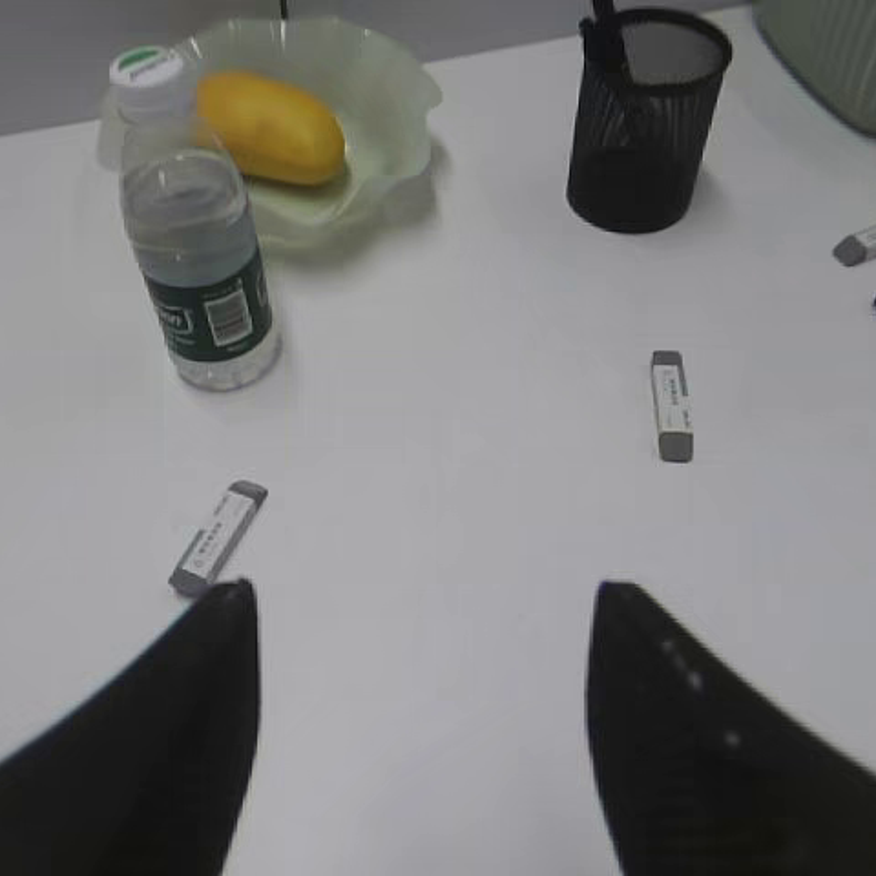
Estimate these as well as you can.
Is the small grey-and-white block eraser at (670, 391) beyond where the jaws end up after a 10 inches advance along their pointing direction?
yes
How much should the claw move across and up or down to aim at the bottle at (185, 196)?
left by 4 inches and up by 1 inch
Looking at the image, is the small grey-and-white block eraser at (670, 391) situated on the gripper's left or right?
right
How far must the jaws travel forward to reach the level of the bottle at (185, 196)?
12 inches
